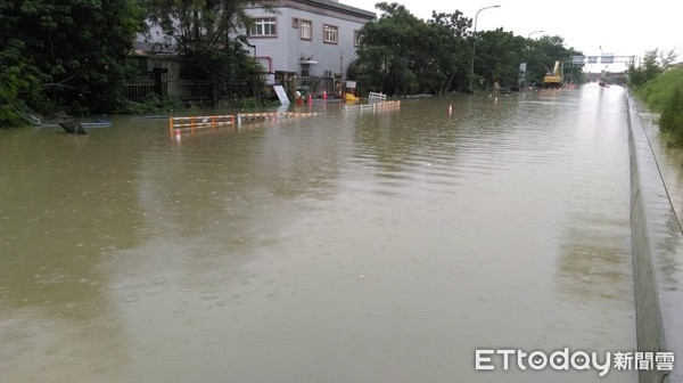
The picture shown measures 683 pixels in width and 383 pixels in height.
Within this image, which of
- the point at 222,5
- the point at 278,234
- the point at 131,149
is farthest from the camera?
the point at 222,5

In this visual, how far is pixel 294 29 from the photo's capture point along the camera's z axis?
41.2 m

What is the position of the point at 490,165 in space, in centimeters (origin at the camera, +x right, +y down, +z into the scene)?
(289, -50, 1084)

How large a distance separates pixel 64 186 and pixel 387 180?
16.8ft

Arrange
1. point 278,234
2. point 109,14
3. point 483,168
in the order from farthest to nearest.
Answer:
point 109,14 > point 483,168 > point 278,234

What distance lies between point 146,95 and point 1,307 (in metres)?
24.5

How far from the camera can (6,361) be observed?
356cm

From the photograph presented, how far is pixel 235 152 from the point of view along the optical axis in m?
12.4

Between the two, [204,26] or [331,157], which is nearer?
[331,157]

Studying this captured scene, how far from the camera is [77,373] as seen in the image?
3449 mm

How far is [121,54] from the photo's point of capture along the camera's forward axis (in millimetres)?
23422

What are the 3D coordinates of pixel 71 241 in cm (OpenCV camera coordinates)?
(-287, 53, 593)

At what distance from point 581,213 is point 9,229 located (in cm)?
693

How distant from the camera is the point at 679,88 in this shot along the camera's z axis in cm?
1340

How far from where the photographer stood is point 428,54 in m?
52.4

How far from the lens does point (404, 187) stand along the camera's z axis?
28.8 ft

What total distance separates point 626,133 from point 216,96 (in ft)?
69.5

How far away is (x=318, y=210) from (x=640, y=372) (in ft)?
14.7

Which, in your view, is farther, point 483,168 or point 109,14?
point 109,14

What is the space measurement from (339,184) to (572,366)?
5722 mm

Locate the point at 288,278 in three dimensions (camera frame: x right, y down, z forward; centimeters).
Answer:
(-47, 77, 495)

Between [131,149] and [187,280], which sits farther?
[131,149]

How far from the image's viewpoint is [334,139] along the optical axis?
49.9 feet
